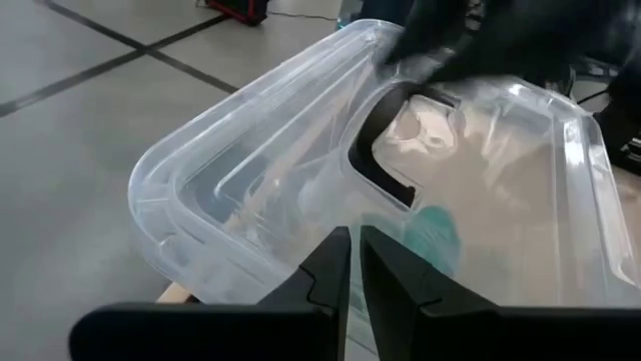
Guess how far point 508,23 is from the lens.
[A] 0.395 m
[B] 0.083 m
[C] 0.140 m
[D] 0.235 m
[C] 0.140 m

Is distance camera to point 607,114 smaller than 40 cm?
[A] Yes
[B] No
[B] No

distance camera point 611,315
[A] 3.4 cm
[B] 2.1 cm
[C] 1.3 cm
[A] 3.4 cm

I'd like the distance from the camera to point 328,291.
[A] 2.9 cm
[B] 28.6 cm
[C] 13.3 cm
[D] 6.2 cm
[D] 6.2 cm

